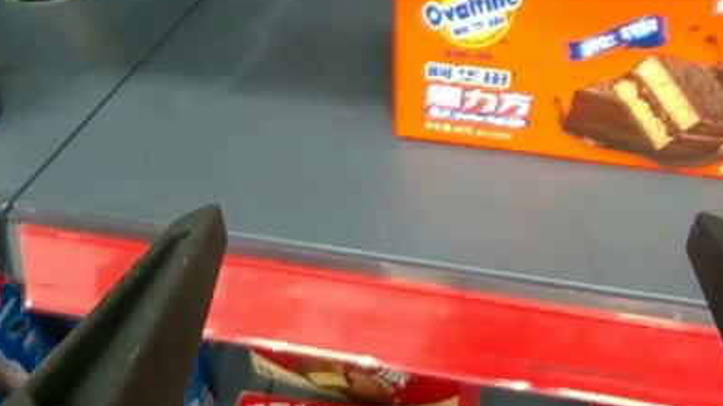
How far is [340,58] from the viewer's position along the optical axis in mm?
386

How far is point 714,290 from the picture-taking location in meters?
0.107

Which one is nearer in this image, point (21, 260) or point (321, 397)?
point (21, 260)

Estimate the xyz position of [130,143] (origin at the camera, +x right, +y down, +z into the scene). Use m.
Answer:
(-0.118, -0.030, 0.329)

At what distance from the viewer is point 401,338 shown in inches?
10.19

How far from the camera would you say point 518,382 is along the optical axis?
25.3 centimetres

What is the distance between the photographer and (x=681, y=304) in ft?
0.756

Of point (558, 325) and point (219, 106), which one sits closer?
point (558, 325)

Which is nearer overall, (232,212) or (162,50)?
(232,212)

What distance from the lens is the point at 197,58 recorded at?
1.288ft

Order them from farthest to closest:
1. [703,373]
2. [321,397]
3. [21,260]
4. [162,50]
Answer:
[321,397], [162,50], [21,260], [703,373]

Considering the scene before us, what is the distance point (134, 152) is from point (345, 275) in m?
0.138

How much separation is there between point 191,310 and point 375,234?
164 mm

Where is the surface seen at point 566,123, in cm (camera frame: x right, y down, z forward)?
(9.9, -3.8, 28.8)

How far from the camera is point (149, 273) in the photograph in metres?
0.103

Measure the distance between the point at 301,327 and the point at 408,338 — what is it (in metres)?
0.048

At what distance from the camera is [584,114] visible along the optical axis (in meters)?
0.283

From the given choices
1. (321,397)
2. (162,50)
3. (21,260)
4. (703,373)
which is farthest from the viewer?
(321,397)

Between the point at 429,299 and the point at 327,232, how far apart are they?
0.054 meters

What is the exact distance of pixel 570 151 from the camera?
0.975 feet

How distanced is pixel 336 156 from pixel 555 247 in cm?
11.9

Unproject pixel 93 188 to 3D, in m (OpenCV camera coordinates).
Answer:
(-0.126, -0.006, 0.302)

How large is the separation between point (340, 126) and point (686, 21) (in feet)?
0.567
